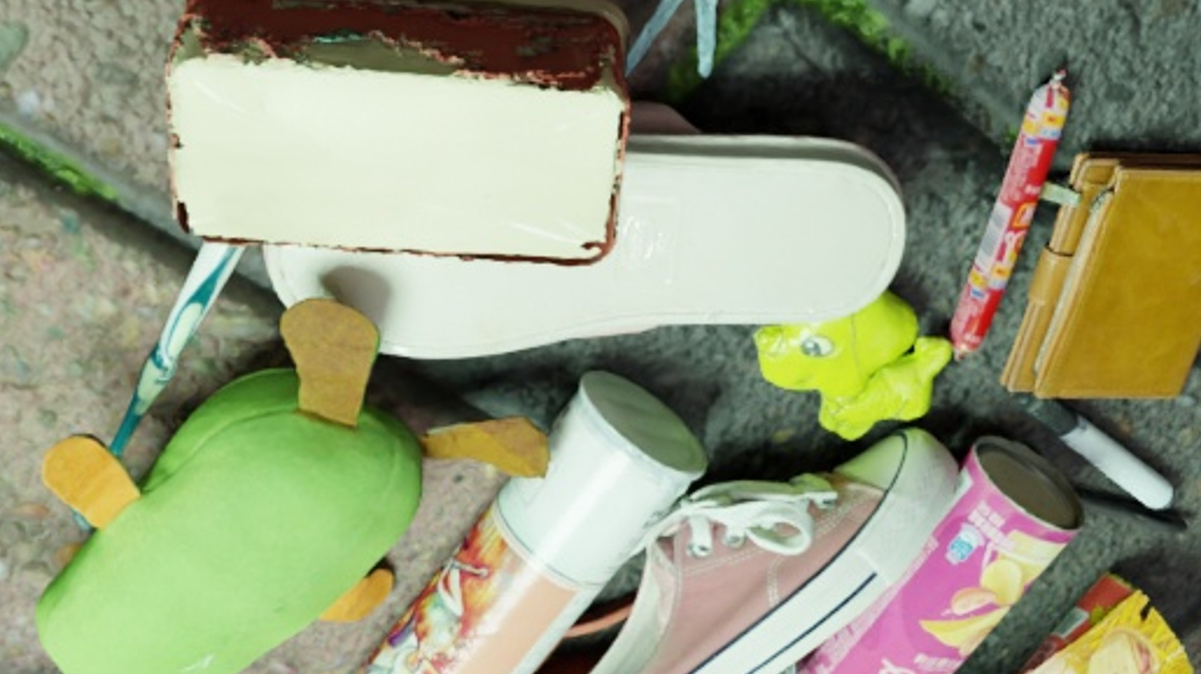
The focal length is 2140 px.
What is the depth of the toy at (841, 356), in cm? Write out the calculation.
Opposite edges: (772, 385), (943, 337)
Physical span across the view ≈ 8.5 cm
Apparent span = √((943 - 772)² + (385 - 337)²) = 178 px
Depth = focal length · physical span / apparent span = 2140 · 8.5 / 178 = 102.2 cm
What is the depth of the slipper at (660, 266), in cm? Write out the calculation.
Opposite edges: (268, 282), (908, 213)
Physical span across the view ≈ 27.6 cm
Apparent span = √((908 - 268)² + (282 - 213)²) = 644 px
Depth = focal length · physical span / apparent span = 2140 · 27.6 / 644 = 91.7 cm
